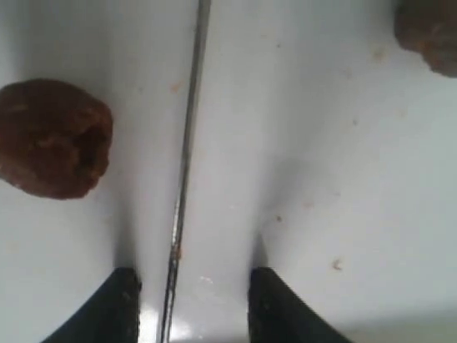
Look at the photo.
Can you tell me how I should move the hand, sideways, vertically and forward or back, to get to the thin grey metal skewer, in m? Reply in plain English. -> About 0.006 metres to the left, 0.018 metres up and 0.000 metres forward.
